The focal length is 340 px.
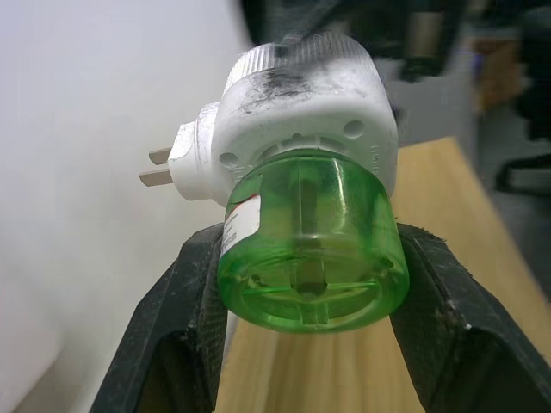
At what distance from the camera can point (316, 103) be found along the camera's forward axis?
8.1cm

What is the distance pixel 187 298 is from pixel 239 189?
0.03m

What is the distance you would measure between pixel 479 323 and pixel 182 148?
85 mm

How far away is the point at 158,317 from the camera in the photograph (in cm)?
6.0

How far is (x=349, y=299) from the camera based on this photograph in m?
0.07

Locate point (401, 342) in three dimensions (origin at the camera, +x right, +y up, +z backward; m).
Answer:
(0.029, -0.032, -0.079)

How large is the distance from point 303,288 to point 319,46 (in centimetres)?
6.7

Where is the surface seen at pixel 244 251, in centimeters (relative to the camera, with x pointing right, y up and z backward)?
(-0.6, -0.9, -6.5)

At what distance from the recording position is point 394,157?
0.311 ft

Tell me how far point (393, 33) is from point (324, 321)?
0.331 feet

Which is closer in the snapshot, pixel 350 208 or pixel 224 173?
pixel 350 208

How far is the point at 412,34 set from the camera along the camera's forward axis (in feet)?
0.39

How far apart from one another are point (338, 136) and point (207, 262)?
1.75 inches

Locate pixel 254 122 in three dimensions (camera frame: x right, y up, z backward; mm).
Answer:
(-6, 20, -82)

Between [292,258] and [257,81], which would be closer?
[292,258]

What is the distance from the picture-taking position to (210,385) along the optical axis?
0.07 m

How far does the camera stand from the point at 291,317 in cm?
7.7

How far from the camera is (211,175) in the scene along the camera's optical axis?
0.10 m

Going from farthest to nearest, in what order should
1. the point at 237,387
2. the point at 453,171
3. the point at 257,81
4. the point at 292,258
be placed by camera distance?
the point at 453,171 → the point at 237,387 → the point at 257,81 → the point at 292,258

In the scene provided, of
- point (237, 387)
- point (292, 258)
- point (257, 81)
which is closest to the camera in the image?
point (292, 258)

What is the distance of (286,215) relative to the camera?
2.62 inches

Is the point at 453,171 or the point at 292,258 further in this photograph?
the point at 453,171
